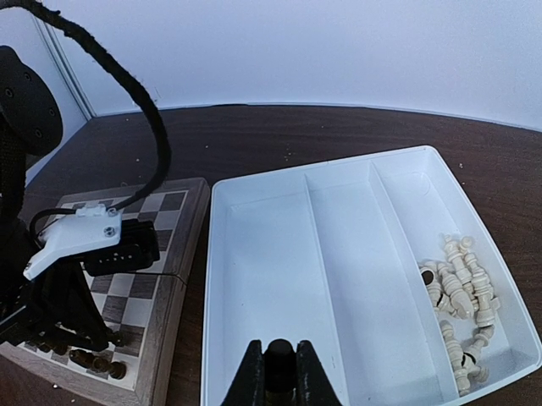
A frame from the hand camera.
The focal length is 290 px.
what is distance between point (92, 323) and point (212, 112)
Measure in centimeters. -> 45 cm
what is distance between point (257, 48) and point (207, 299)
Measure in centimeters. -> 44 cm
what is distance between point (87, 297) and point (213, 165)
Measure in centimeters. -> 27 cm
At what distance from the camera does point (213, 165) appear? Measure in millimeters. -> 421 mm
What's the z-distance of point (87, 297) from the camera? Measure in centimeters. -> 19 cm
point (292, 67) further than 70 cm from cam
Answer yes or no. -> No
